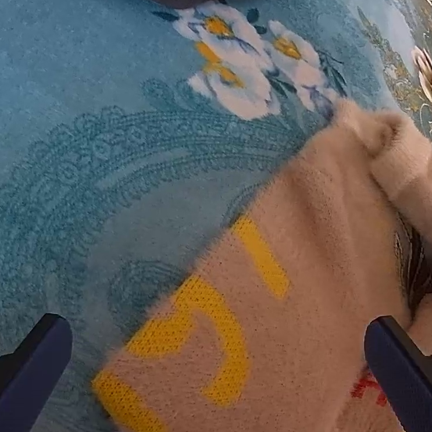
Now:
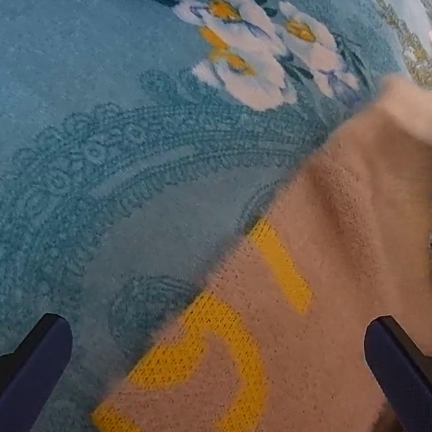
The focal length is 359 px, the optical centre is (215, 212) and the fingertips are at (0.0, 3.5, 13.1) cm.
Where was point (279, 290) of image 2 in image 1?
[259, 277]
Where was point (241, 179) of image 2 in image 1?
[228, 179]
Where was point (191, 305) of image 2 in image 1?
[181, 286]
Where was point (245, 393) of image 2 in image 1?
[229, 365]
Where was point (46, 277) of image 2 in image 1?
[54, 256]
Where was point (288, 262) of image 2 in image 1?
[267, 252]
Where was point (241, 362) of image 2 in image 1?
[225, 337]
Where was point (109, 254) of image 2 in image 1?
[110, 239]
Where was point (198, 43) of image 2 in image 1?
[193, 56]
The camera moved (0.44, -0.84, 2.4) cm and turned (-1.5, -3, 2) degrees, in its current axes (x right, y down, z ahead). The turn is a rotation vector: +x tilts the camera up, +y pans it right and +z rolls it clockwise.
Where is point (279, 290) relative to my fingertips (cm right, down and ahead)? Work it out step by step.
Same point in image 1: (259, 277)
Lens distortion: small
Without the rotation = (259, 277) rotated by (1.5, 3, -2) degrees = (280, 266)
Disparity in y = 266 - 290 = -24 px
Pixels from centre = 266 - 212 = 54 px
Depth = (focal length * move down - pixels from centre * move ahead) / disparity = (359 * (-0.84) - 54 * 2.4) / (-24) = (-301.56 - 129.6) / (-24) = -431.16 / (-24) = 18.0 cm
Right of the camera = (x - centre x) * depth / focal length = (279 - 215) * 18.0 / 359 = 3.2 cm
Down from the camera = (y - centre y) * depth / focal length = (290 - 212) * 18.0 / 359 = 3.9 cm
Offset = (right, down, depth) - fingertips = (3.2, 3.9, 18.0) - (0.0, 3.5, 13.1) = (3.2, 0.4, 4.9) cm
Is that point where the fingertips would close? no
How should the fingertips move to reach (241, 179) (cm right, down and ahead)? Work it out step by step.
Same point in image 1: (228, 179)
Lens distortion: small
Without the rotation = (228, 179) rotated by (1.5, 3, -2) degrees = (246, 169)
Disparity in y = 169 - 179 = -10 px
Pixels from centre = 169 - 212 = -43 px
Depth = (focal length * move down - pixels from centre * move ahead) / disparity = (359 * (-0.84) - (-43) * 2.4) / (-10) = (-301.56 - (-103.2)) / (-10) = -198.36 / (-10) = 19.8 cm
Right of the camera = (x - centre x) * depth / focal length = (241 - 215) * 19.8 / 359 = 1.4 cm
Down from the camera = (y - centre y) * depth / focal length = (179 - 212) * 19.8 / 359 = -1.8 cm
Offset = (right, down, depth) - fingertips = (1.4, -1.8, 19.8) - (0.0, 3.5, 13.1) = (1.4, -5.3, 6.7) cm
Is that point where the fingertips would close? no
